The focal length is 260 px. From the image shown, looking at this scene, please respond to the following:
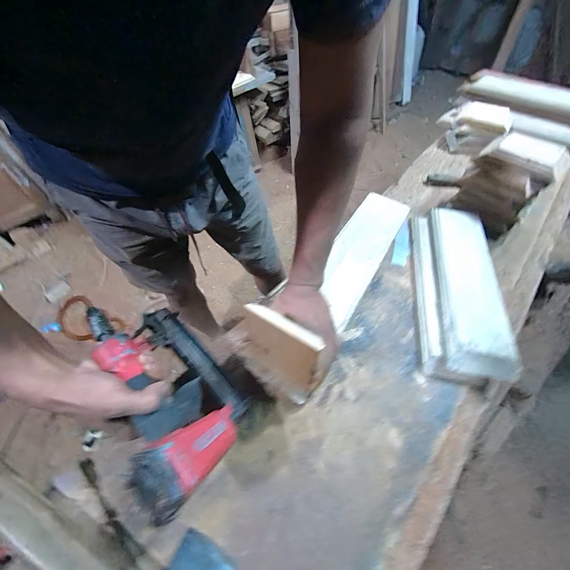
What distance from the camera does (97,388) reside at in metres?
0.276

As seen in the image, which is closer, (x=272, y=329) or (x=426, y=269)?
(x=272, y=329)

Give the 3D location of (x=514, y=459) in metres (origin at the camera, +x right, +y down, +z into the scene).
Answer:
(0.976, 0.745, 1.128)

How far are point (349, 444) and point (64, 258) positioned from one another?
1.847 meters

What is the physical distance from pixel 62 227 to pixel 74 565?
1840mm

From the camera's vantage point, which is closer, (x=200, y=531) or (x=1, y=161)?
(x=200, y=531)

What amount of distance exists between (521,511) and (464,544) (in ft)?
0.847

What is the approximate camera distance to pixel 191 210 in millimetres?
534

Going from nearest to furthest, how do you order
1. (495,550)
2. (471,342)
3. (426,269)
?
(471,342), (426,269), (495,550)

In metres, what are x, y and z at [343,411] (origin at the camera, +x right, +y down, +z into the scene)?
(0.091, 0.198, 0.415)

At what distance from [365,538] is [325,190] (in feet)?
1.462

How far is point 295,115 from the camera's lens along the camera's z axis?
5.224 ft

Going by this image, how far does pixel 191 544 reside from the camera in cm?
32.1

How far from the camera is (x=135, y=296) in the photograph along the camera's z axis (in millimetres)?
1340

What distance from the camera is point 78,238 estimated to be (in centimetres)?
161.5

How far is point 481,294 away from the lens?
1.607 feet

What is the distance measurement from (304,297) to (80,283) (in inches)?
59.58

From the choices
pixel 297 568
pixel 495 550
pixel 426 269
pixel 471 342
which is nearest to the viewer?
pixel 297 568

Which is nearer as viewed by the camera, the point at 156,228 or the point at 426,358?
the point at 426,358

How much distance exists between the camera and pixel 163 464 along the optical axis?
24.8 cm

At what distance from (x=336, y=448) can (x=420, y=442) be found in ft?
0.417

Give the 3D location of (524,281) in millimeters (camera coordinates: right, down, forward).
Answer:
(531, -7, 587)

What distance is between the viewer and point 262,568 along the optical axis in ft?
1.035
